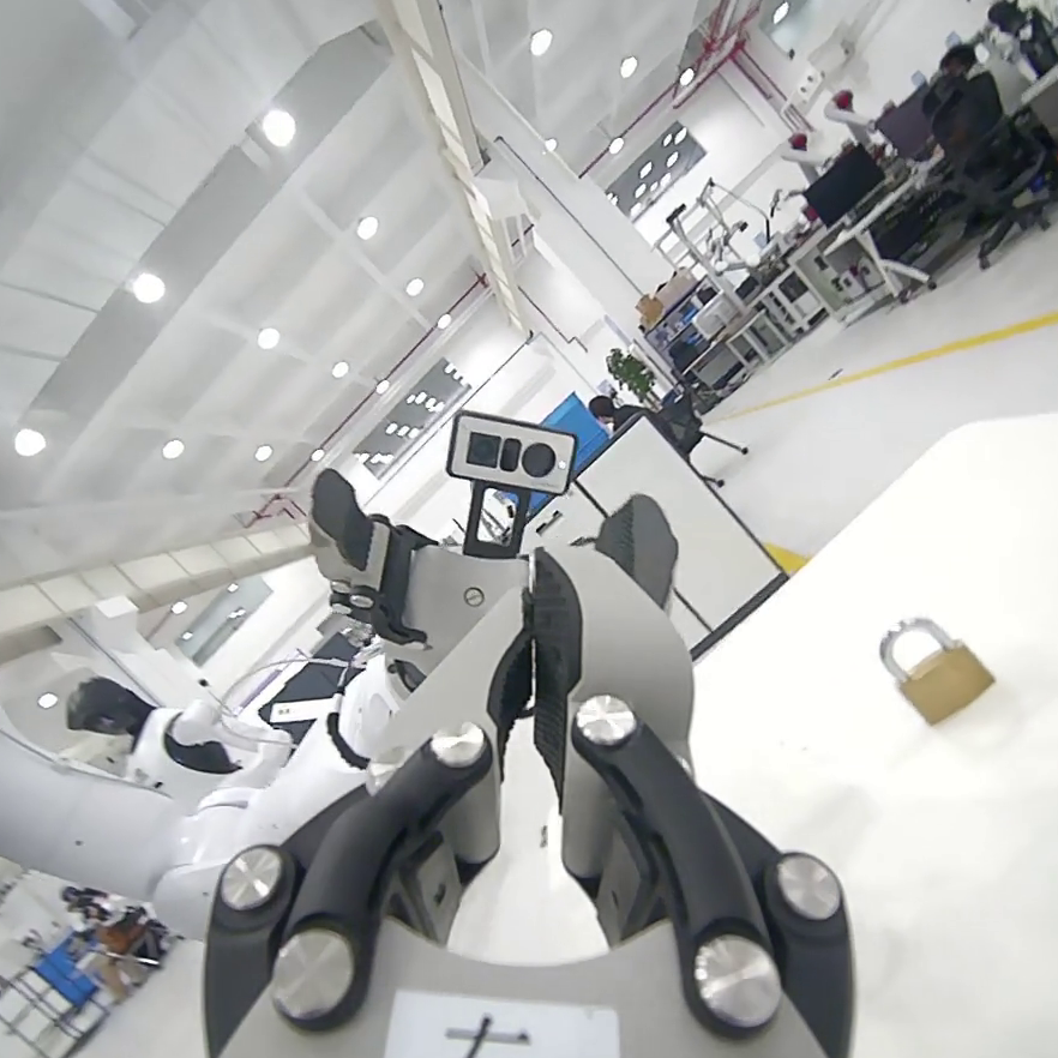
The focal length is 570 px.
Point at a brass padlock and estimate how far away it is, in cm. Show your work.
Position in the image: (950, 678)
Endpoints: (901, 693), (959, 642)
Apparent size = √((959 - 901)² + (693 - 642)²) = 77 px
Actual size ≈ 4.2 cm
Distance from the camera = focal length × actual size / apparent size = 570 × 4.2 / 77 = 31.1 cm
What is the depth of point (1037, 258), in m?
2.795
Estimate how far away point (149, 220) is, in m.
3.027
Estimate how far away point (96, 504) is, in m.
4.446
